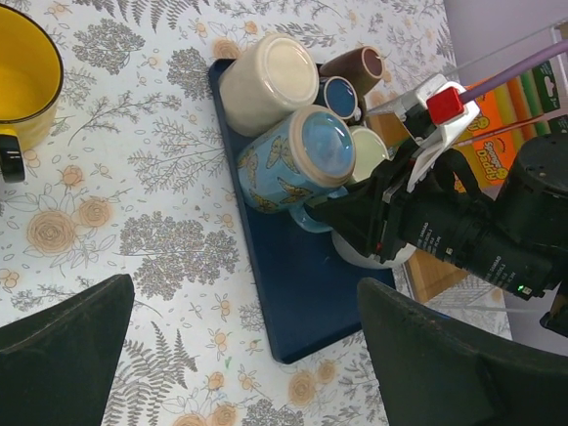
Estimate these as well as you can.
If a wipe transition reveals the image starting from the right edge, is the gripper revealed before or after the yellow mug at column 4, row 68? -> before
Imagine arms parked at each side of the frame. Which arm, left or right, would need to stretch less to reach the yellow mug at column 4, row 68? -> left
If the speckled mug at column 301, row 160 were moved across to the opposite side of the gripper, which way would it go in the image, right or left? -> left
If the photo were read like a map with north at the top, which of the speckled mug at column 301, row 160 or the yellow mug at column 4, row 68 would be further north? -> the yellow mug
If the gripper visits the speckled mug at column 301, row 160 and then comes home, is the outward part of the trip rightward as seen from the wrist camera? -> yes
